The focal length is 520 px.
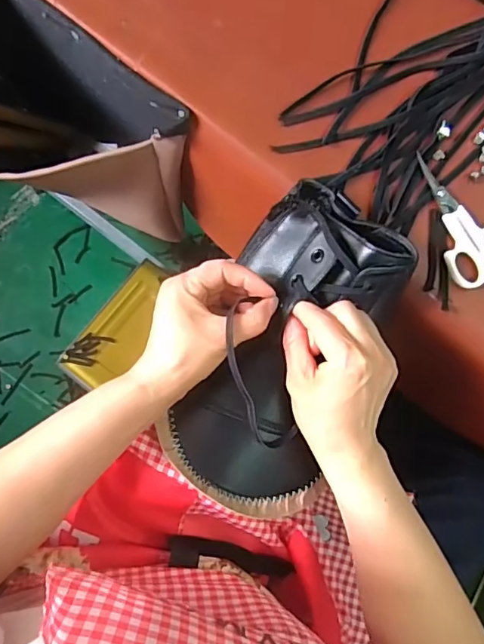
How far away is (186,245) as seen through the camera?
1.15m

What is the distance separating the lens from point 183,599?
0.33 meters

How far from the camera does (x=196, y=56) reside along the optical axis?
1.404 ft

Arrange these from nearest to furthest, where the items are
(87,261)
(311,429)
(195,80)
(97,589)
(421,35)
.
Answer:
1. (97,589)
2. (311,429)
3. (195,80)
4. (421,35)
5. (87,261)

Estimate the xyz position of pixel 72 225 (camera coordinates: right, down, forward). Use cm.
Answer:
(-35.8, -20.3, 109.9)

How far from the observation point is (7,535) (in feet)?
1.06

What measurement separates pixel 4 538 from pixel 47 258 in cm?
85.7

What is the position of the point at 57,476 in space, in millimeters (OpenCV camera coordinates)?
(-123, 103, 336)

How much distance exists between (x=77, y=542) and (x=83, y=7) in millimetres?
420

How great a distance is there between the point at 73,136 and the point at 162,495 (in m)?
0.44

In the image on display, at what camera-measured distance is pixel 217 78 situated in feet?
1.41

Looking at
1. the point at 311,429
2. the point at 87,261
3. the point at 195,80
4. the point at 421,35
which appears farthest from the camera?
the point at 87,261

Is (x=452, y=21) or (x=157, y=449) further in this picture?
(x=452, y=21)

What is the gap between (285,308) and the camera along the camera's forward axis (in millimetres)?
396

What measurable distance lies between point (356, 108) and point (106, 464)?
347mm

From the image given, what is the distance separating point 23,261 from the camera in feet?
3.56

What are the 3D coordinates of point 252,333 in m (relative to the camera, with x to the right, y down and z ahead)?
(0.007, 0.009, 0.382)

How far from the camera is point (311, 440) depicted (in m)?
0.38

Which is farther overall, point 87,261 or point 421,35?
point 87,261

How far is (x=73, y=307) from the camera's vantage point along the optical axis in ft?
3.53

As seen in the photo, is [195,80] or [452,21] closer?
[195,80]

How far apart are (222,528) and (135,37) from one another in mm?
412

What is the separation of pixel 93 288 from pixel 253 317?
2.603 feet
